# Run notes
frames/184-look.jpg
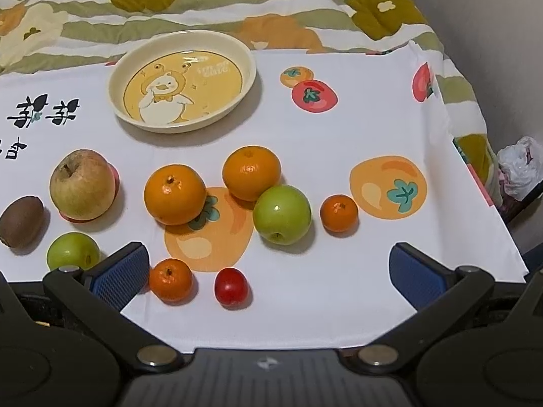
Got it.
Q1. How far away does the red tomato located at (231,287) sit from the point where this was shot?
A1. The depth is 0.307 meters.

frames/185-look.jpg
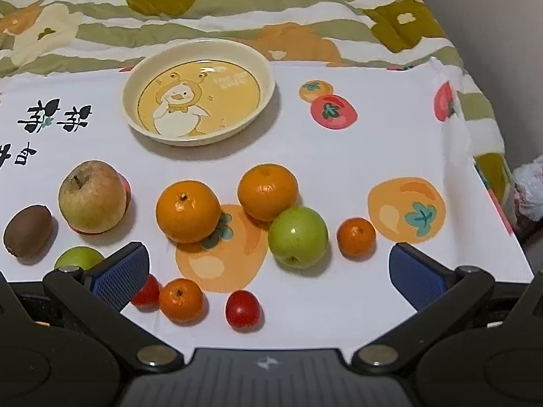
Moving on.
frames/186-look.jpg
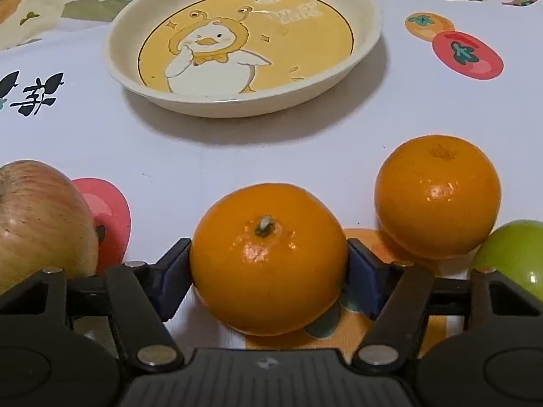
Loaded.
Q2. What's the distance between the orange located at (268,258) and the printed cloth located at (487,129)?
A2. roughly 0.177 meters

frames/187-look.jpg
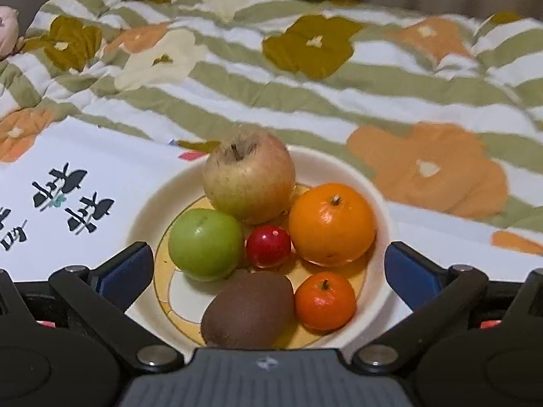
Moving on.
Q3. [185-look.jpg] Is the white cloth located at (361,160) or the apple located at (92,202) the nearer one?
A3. The apple is closer.

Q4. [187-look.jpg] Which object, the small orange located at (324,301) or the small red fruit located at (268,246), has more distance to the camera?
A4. The small red fruit is the more distant one.

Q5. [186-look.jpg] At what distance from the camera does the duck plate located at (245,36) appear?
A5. 0.277 meters or so.

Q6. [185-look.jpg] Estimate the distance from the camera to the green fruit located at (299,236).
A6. That's 0.314 meters.

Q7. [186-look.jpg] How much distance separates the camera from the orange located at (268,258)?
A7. That's 0.110 meters.

